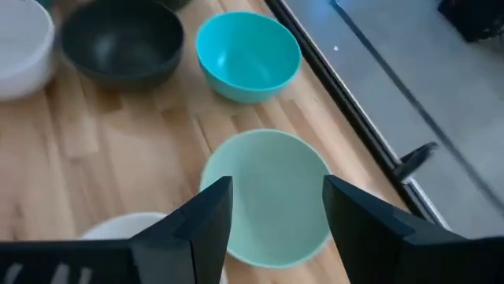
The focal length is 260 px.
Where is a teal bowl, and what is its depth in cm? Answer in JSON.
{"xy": [277, 169], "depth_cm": 33.5}
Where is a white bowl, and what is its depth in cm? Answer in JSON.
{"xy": [123, 226], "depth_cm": 24.1}
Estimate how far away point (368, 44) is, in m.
1.940
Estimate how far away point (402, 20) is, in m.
2.176
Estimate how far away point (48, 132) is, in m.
0.332
